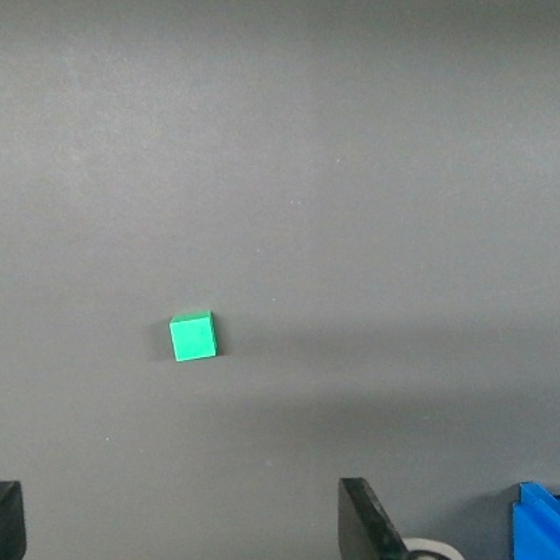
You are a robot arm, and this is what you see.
Q: What's the remaining forward stroke to the green cube at column 192, row 332? Use cm.
A: 32.7 centimeters.
